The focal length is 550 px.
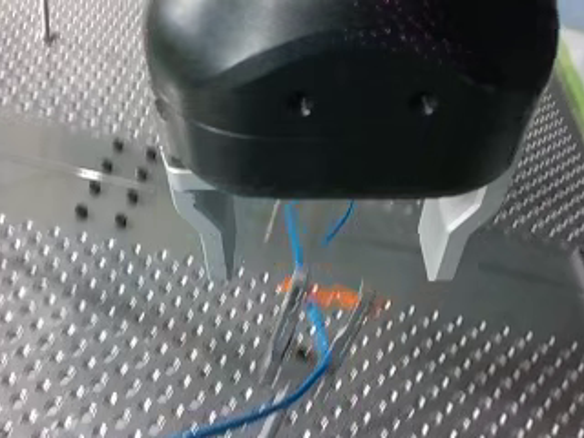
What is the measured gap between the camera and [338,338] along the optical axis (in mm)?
404

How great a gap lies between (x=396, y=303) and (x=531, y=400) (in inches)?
4.64

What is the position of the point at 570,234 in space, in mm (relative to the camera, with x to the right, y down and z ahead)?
(282, 16, 568)

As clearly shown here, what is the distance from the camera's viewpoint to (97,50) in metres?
0.61

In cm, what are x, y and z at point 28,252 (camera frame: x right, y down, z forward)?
(-18.7, 2.4, 39.3)

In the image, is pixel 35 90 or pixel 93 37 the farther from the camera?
pixel 93 37

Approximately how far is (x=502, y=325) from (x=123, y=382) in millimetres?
298

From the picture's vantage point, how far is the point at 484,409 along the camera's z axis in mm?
386

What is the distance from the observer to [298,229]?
481 millimetres

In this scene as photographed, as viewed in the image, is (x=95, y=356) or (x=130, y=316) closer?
(x=95, y=356)

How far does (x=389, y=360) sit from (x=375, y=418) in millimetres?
51

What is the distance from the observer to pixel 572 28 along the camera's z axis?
3.616ft

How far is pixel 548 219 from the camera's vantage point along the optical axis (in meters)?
0.58

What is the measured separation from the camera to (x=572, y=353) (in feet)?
1.47

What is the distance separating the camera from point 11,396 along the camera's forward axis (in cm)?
31.6

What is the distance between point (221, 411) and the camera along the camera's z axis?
0.34m

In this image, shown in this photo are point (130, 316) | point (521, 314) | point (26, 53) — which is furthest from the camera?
point (26, 53)

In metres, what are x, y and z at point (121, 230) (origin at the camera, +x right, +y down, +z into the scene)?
(-0.132, 0.009, 0.429)

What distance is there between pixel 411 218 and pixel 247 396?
0.25 meters

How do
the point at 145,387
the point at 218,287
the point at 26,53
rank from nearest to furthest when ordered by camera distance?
the point at 145,387 < the point at 218,287 < the point at 26,53

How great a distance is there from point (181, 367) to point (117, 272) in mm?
90

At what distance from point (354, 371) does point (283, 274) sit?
0.316 ft

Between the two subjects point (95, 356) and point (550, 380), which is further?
point (550, 380)
